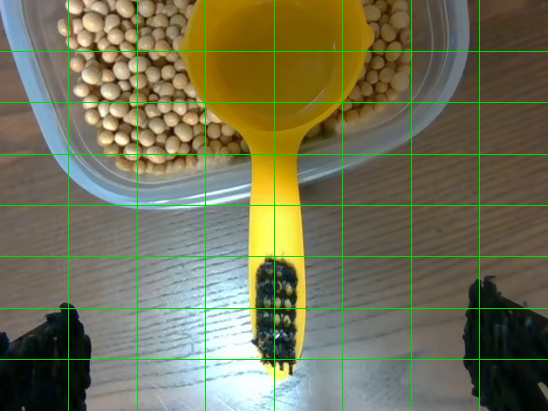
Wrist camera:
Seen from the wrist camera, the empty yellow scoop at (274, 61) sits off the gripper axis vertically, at 6 centimetres up.
